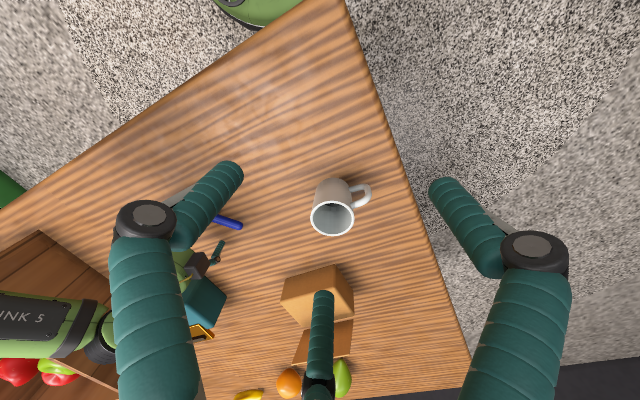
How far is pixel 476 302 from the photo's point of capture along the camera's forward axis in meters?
1.877

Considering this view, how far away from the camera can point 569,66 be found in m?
1.013

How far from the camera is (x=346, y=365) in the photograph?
777 millimetres

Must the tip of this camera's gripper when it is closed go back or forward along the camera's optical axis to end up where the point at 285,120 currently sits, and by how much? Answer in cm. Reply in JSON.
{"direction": "forward", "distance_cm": 25.4}

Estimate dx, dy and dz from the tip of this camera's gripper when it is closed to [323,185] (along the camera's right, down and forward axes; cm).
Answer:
(0.0, -4.0, 28.3)

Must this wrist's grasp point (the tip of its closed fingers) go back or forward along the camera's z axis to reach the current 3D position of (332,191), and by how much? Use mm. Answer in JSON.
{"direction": "forward", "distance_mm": 255}

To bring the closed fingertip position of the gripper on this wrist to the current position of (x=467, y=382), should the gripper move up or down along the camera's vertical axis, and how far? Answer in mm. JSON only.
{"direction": "down", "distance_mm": 25}

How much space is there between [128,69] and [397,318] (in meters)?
1.548

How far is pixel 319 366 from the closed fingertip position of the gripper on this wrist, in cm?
6.9

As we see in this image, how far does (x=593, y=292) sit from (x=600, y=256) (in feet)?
1.283

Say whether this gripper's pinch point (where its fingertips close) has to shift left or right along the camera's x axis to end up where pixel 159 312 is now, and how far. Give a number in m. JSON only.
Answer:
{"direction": "left", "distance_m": 0.042}

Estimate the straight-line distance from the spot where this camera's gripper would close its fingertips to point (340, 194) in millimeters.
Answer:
253

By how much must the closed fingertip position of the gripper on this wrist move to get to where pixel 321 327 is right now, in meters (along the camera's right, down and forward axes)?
(-0.005, 0.058, 0.006)

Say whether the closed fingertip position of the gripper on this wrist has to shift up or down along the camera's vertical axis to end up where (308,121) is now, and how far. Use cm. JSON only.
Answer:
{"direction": "up", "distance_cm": 14.1}

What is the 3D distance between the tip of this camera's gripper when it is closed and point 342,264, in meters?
0.446

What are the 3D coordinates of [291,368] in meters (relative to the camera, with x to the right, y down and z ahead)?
(-0.102, 0.602, 0.849)

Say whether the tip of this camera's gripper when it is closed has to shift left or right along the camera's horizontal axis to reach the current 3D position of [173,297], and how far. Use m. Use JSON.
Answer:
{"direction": "left", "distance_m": 0.041}

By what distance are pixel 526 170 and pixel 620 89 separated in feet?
1.489

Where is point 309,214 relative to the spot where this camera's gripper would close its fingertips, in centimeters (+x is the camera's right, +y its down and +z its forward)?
(-2.7, 1.5, 35.2)

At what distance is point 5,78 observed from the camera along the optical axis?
119.3 centimetres
